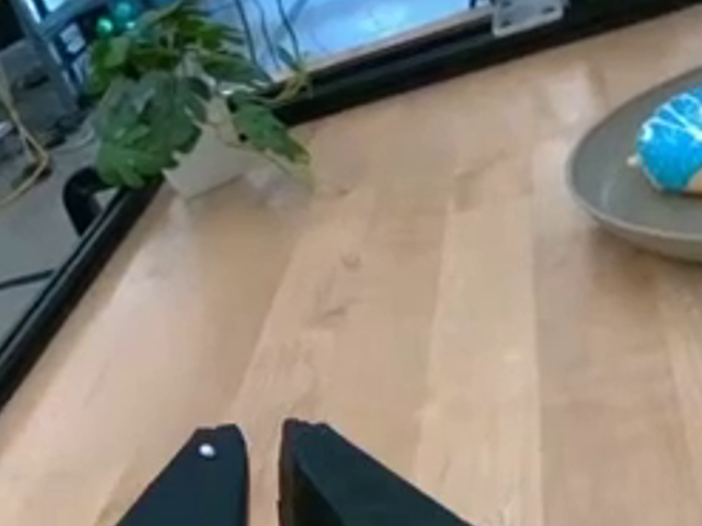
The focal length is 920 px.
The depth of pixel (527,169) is 56.4 centimeters.
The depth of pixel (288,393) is 44.0 centimeters.
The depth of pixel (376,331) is 46.1 centimeters.
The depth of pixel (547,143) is 58.3 centimeters.
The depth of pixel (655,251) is 42.1 centimeters.
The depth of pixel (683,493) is 31.7 centimeters.
